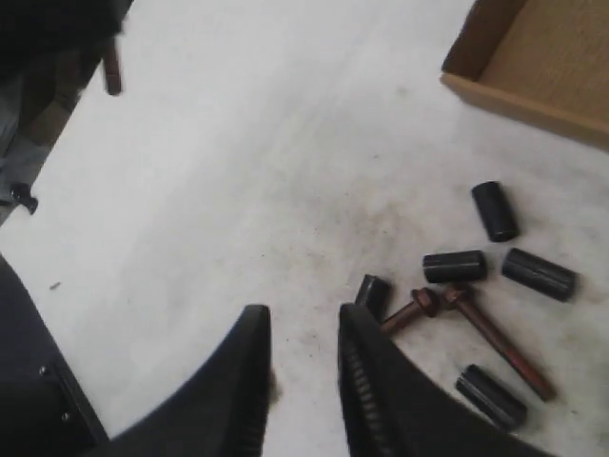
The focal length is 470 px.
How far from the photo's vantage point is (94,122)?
601 mm

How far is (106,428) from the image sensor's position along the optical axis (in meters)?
0.441

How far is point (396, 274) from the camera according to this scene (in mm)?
315

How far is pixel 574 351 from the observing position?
0.247 metres

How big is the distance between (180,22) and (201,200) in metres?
0.236

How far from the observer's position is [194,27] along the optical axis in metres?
0.527

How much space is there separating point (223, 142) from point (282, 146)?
75 mm

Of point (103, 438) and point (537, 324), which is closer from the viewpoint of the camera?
point (537, 324)

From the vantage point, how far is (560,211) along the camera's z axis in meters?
0.269

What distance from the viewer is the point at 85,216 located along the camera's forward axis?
0.557 meters

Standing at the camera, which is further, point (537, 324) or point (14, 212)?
point (14, 212)

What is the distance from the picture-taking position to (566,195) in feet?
0.886

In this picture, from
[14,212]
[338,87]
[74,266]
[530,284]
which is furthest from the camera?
[14,212]

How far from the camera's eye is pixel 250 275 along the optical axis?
0.388 m

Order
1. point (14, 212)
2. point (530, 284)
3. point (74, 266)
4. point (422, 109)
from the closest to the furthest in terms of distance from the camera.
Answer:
point (530, 284)
point (422, 109)
point (74, 266)
point (14, 212)

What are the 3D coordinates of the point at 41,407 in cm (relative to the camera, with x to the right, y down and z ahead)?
(-25.4, 19.3, 45.0)

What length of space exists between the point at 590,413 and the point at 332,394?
0.152m

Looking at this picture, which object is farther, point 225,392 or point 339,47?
point 339,47

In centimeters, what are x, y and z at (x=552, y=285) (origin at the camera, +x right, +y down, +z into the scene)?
(13.0, 4.1, 24.8)

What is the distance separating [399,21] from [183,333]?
321 millimetres

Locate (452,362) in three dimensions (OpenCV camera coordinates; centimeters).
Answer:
(8.8, 9.3, 28.0)

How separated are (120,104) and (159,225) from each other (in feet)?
0.640

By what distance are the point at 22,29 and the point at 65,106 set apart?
1896 mm
